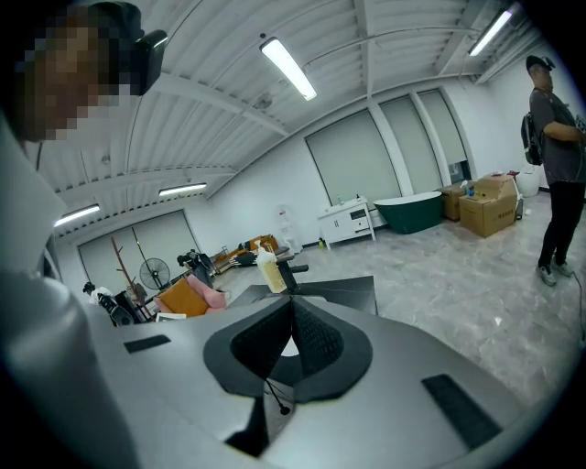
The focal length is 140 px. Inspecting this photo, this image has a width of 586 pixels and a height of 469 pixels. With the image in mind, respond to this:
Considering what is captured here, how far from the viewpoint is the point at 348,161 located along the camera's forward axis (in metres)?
2.634

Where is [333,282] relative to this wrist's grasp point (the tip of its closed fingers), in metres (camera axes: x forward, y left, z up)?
(0.527, -0.201, -0.208)

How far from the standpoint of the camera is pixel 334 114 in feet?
7.787

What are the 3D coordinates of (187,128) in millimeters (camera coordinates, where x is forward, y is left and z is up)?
(1462, 1568, 1477)

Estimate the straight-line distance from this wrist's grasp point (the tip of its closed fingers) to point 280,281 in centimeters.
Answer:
63.5

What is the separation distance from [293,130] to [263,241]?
108.31 inches

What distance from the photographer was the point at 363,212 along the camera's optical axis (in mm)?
2354

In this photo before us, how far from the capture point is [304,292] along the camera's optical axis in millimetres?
641

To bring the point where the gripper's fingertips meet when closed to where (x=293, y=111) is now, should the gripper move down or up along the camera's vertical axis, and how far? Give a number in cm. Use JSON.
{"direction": "up", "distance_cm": 228.9}

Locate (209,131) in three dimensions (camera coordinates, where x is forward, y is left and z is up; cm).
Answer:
(178.5, 139.0, 160.4)

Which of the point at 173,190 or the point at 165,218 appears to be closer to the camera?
the point at 173,190

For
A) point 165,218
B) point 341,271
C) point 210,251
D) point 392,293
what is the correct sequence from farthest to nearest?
point 210,251
point 165,218
point 341,271
point 392,293

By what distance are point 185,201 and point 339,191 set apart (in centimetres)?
462.6

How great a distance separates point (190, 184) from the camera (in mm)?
2629

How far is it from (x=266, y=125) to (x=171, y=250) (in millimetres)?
4234

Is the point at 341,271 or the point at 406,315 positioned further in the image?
the point at 341,271

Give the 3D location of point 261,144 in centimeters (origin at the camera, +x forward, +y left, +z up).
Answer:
(296.9, 77.5, 202.7)

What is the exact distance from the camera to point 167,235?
3300mm

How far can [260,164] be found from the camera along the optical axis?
11.060 ft

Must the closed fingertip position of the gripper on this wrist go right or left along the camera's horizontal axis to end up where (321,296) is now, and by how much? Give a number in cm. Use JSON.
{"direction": "right", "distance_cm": 13.1}

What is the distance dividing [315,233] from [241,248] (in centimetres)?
264.8

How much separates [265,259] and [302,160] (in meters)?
2.886

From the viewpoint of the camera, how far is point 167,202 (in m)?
3.301

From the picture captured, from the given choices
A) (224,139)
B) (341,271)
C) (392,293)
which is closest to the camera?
(392,293)

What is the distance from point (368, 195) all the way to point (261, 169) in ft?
8.776

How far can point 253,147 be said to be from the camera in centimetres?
295.5

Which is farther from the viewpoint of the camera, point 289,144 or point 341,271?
point 289,144
